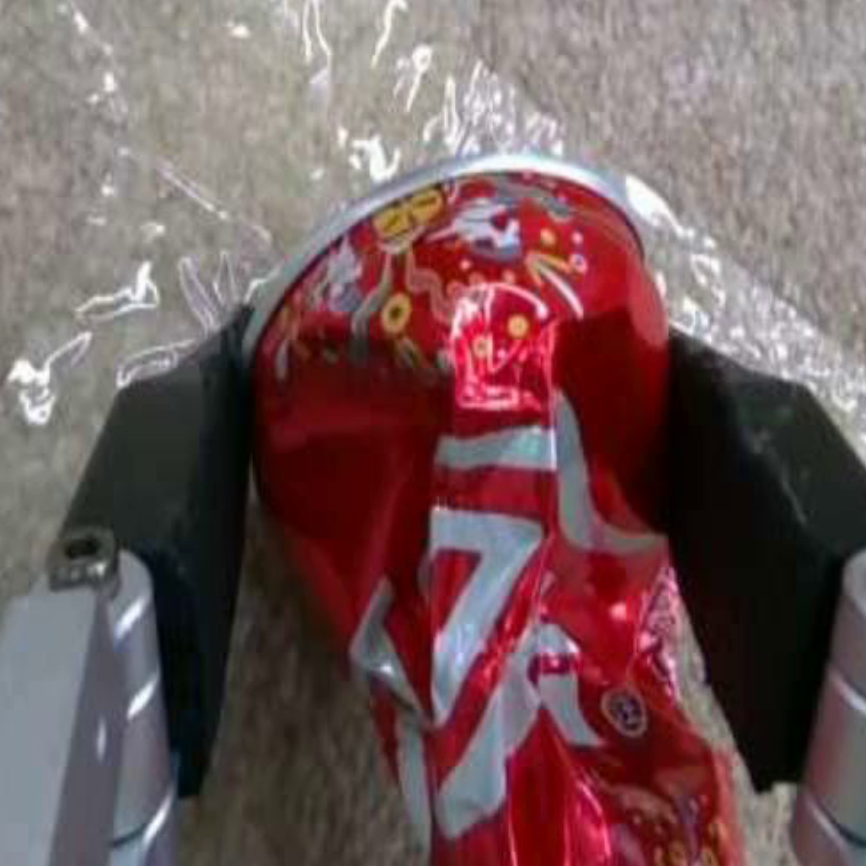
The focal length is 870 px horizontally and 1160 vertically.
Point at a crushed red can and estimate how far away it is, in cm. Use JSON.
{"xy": [461, 349], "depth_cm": 10.0}
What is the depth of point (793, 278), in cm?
18.8
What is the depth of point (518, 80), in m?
0.176
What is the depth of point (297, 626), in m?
0.142
